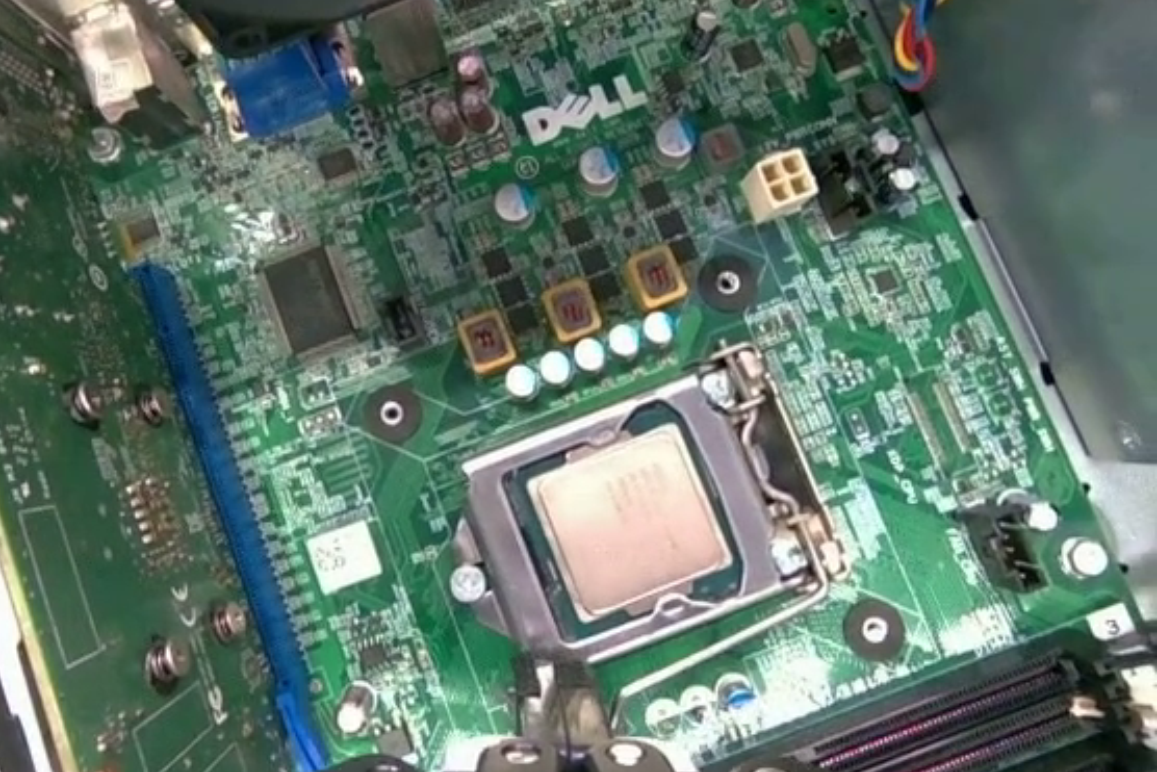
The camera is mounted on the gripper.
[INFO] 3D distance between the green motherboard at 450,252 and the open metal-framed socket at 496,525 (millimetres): 58
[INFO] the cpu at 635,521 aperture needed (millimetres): 31
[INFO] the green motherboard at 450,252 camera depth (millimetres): 176
